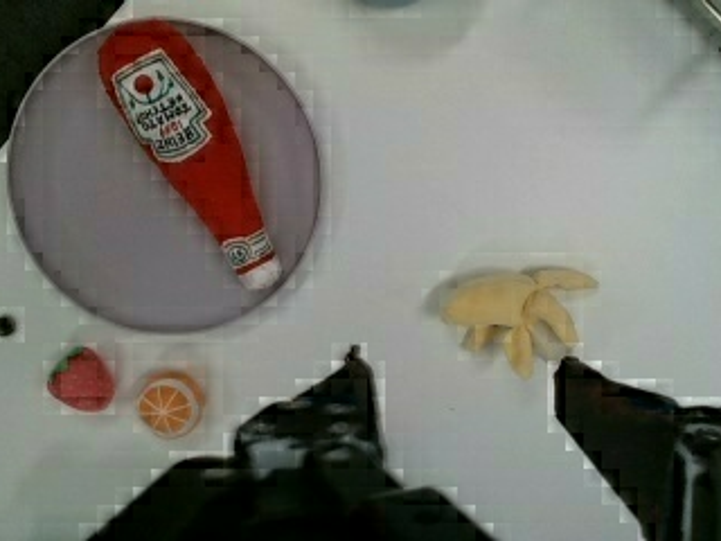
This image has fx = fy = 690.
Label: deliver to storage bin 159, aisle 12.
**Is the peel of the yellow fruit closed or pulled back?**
The peel is pulled back, with its strips spread out.

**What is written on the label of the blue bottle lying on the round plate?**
The bottle is red; it says Heinz tomato ketchup.

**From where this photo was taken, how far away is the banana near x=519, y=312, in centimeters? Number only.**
57.2

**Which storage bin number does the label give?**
Bin 159

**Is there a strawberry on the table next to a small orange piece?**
Yes, a strawberry sits beside the orange piece.

